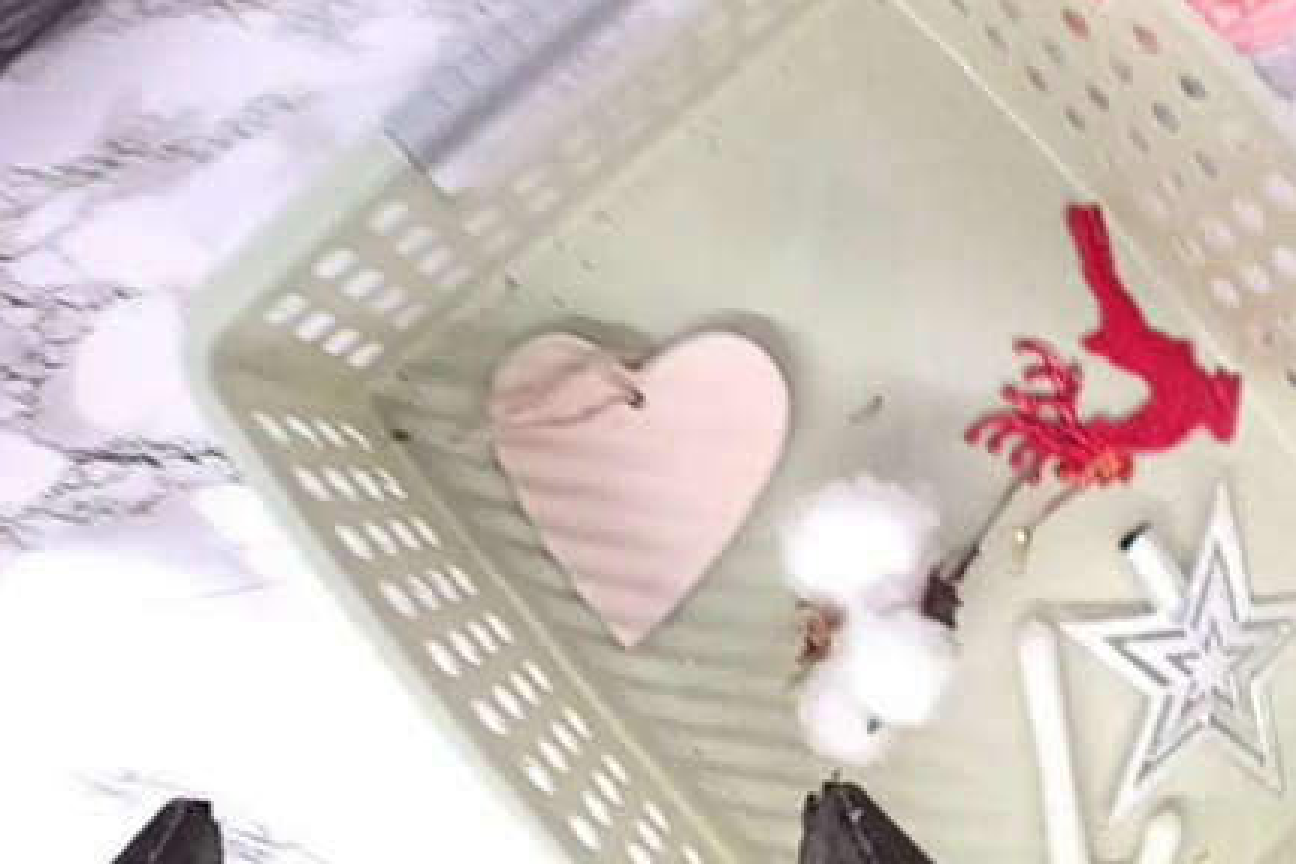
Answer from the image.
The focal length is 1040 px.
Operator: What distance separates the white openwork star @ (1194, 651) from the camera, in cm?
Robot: About 22.2 cm.
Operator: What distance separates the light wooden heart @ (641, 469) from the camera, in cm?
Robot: About 25.5 cm.
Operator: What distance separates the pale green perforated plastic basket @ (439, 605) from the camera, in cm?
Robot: About 22.0 cm.
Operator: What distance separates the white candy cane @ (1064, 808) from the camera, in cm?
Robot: About 21.9 cm.
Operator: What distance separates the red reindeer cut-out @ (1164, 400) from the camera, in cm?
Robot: About 23.8 cm.
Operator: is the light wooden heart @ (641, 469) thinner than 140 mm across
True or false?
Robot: True
